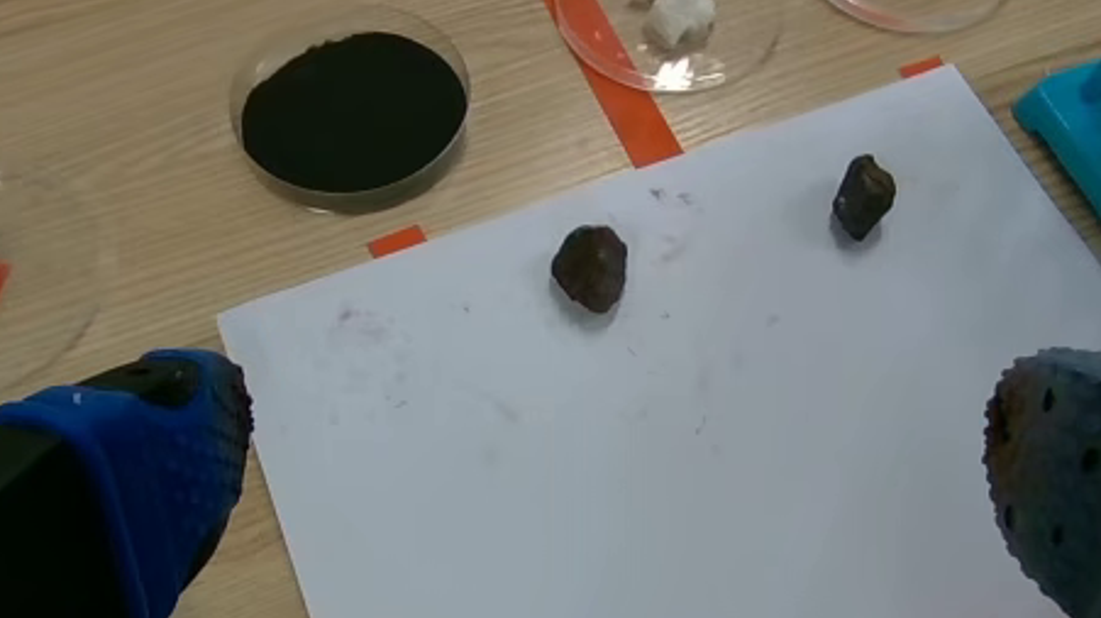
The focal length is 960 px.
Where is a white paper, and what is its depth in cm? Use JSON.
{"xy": [653, 563], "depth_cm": 29.7}
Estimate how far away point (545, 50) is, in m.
0.378
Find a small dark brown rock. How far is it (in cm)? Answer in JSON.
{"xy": [592, 257], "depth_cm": 31.9}
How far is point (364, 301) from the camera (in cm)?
33.2
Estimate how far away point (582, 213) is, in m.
0.348
